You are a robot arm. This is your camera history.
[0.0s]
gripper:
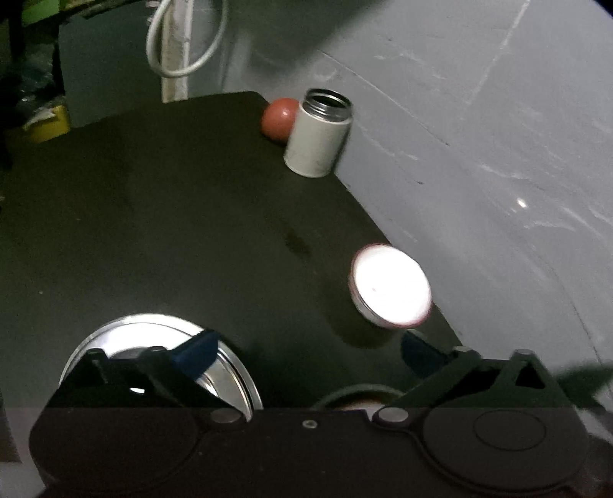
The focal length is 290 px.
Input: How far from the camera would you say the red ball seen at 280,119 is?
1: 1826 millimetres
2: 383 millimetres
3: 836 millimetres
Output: 2
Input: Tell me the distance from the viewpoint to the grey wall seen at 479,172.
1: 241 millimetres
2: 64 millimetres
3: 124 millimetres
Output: 1
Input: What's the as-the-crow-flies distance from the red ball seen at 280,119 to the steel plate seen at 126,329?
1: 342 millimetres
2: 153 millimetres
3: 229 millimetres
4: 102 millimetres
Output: 1
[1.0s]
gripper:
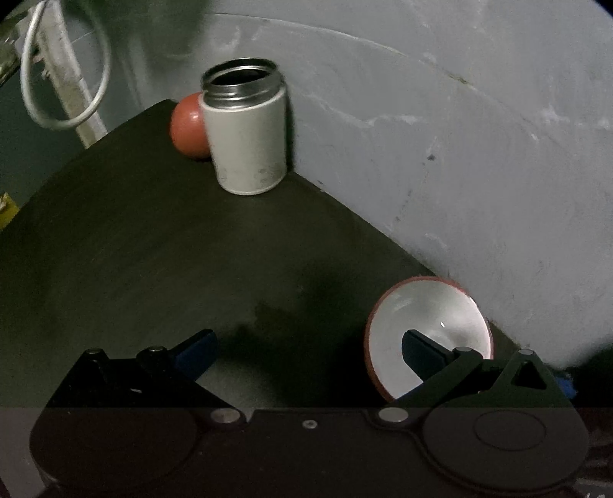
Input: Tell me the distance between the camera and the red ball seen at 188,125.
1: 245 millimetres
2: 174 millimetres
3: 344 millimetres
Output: 1
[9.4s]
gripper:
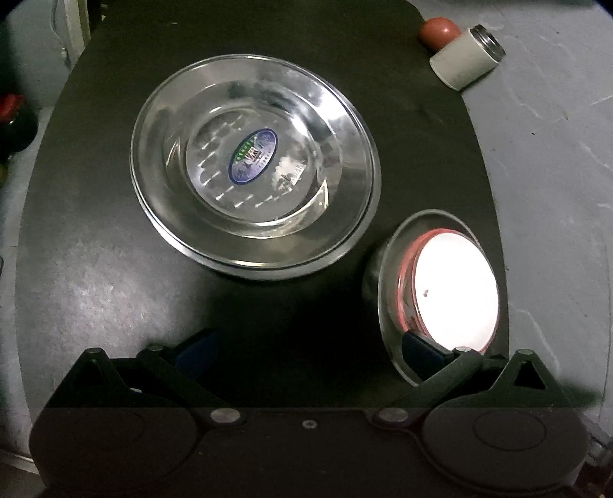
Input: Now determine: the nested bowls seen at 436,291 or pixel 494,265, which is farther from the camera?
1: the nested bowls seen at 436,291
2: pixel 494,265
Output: 2
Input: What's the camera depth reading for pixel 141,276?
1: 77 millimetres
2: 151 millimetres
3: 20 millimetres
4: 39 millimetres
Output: 2
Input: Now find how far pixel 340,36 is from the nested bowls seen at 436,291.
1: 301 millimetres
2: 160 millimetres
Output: 1
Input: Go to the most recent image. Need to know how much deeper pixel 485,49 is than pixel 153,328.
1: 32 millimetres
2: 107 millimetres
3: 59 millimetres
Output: 2
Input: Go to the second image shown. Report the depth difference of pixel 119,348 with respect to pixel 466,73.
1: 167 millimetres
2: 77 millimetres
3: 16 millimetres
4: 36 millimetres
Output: 2
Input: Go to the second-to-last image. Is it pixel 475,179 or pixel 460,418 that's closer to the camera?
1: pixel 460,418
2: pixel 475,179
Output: 1
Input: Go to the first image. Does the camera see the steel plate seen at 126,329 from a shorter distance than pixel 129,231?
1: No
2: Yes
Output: 2
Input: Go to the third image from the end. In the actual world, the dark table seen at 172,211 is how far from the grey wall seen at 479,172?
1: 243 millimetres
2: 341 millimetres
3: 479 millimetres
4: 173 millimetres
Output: 2
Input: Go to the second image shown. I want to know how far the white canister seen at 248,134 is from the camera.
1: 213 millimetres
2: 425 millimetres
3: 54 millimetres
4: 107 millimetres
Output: 1
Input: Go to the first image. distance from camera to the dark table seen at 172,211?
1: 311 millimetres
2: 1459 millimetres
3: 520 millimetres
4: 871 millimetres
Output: 1
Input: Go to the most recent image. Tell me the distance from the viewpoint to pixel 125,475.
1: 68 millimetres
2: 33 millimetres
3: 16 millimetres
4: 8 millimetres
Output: 2
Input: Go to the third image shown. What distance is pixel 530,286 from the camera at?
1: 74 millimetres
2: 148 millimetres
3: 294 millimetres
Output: 3
